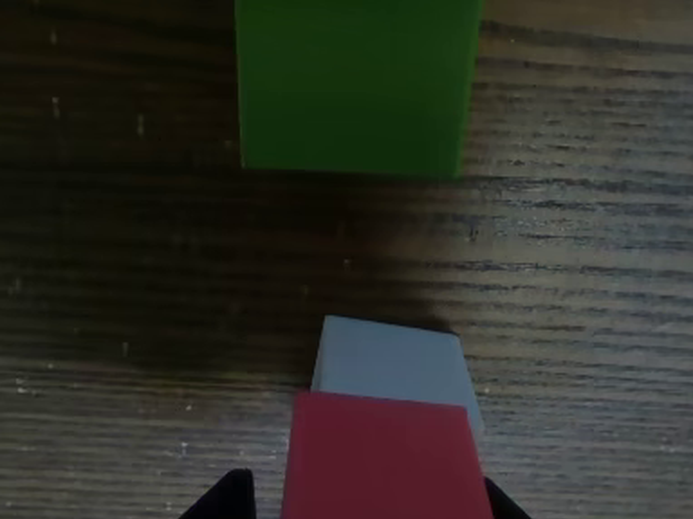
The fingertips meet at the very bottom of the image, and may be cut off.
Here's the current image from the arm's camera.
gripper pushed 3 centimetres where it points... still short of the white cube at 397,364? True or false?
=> false
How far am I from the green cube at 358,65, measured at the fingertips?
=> Close to 6.9 centimetres.
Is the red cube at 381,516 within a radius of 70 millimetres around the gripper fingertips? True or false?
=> true
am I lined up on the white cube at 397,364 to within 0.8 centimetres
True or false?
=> false
